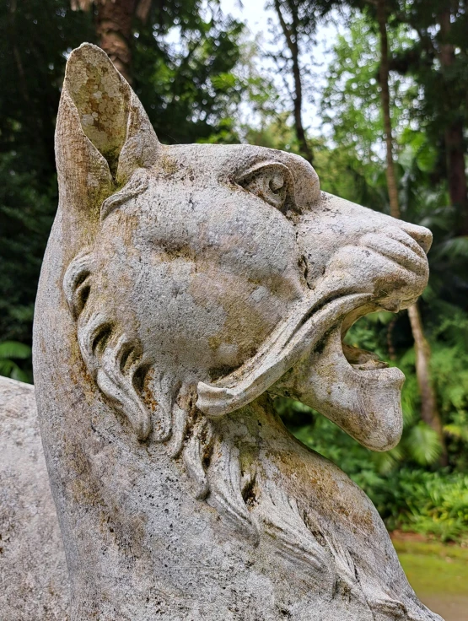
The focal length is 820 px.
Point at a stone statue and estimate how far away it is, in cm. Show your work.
Location: (211, 373)
Opposite edges: (97, 48), (261, 618)
Span in pixels = √((261 − 97)² + (618 − 48)²) = 593 px
True span ≈ 62.0 cm
Depth = focal length × true span ÷ span in pixels = 820 × 62.0 ÷ 593 = 85.7 cm
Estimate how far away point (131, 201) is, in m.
0.867
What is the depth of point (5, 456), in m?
0.967
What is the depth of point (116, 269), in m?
0.855
